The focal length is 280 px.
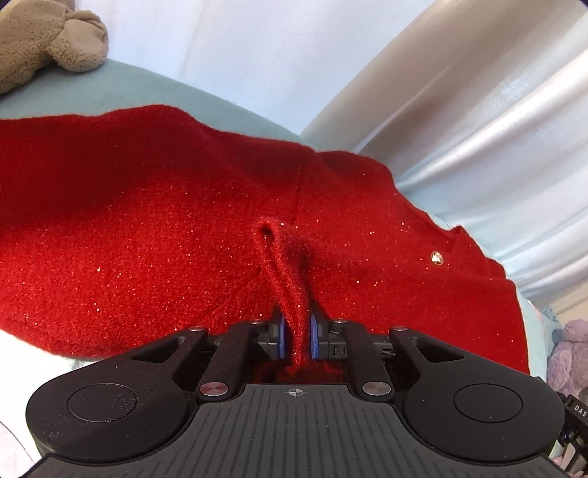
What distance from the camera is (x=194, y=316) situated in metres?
0.13

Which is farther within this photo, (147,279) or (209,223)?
(209,223)

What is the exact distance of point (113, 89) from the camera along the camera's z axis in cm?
19.4

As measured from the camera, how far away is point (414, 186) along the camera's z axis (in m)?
0.35

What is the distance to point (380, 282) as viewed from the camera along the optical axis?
0.19 meters

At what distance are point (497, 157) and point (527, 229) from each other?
20.7 cm

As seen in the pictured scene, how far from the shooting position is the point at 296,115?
0.29 m

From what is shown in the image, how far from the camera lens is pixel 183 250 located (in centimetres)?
14.0

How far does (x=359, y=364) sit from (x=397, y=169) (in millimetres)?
324

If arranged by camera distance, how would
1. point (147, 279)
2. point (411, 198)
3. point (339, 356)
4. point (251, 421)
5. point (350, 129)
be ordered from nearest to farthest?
point (251, 421) < point (339, 356) < point (147, 279) < point (350, 129) < point (411, 198)

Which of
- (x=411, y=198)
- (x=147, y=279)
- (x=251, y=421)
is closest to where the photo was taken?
(x=251, y=421)

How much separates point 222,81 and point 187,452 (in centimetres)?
32.0

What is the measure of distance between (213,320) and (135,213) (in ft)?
0.24

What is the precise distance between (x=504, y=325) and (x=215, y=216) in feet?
1.10

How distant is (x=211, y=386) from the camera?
0.198 feet

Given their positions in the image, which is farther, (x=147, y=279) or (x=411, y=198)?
(x=411, y=198)

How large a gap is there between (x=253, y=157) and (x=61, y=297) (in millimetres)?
159

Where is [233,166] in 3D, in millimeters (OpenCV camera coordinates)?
(-39, -51, 183)

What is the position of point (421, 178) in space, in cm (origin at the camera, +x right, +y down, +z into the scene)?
(17.5, -8.5, 33.7)

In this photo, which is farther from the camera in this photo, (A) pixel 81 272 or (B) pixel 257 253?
(B) pixel 257 253

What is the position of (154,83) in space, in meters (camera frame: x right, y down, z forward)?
(-0.138, -0.161, 0.223)

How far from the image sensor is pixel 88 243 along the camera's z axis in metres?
0.12

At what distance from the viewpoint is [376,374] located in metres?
0.07
